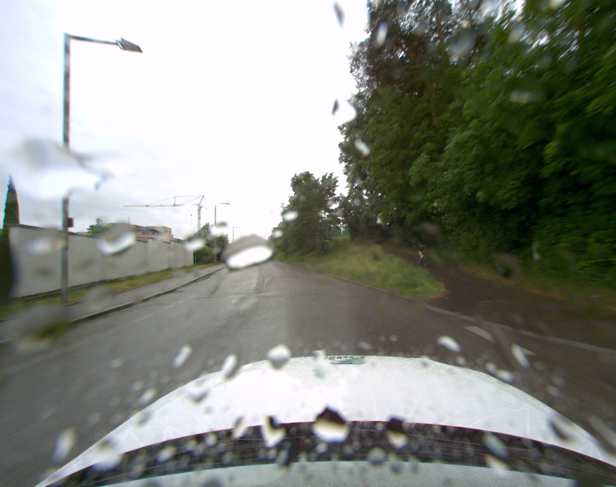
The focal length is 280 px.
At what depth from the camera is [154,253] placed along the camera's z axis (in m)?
21.7

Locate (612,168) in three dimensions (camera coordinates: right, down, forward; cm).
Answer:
(714, -174, 591)

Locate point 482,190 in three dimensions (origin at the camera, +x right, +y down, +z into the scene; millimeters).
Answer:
(5416, -1630, 8219)

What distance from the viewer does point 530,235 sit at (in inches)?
367

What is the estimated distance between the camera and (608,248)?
6.18m

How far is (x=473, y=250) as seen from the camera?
12083 millimetres

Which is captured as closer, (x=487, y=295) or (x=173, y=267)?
(x=487, y=295)

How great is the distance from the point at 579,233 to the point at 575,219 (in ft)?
1.22

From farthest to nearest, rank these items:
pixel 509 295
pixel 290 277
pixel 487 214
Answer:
pixel 290 277, pixel 487 214, pixel 509 295

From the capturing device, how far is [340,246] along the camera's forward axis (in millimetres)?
29895

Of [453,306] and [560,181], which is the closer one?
[453,306]

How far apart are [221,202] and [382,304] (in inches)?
1404

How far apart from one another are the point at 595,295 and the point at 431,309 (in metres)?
3.73

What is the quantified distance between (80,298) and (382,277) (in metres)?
10.3

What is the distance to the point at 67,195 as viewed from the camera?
9592 millimetres

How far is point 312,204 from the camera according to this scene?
3393cm

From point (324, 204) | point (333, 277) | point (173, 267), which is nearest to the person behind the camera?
point (333, 277)

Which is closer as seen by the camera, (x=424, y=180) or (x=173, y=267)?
(x=424, y=180)

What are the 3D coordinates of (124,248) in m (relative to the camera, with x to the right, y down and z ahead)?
(-9.91, 0.28, 16.86)

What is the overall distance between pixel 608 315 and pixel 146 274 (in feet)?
67.9

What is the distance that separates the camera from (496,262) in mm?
10314

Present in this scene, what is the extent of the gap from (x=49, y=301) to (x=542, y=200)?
14.5 m

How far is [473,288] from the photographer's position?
7.30 meters
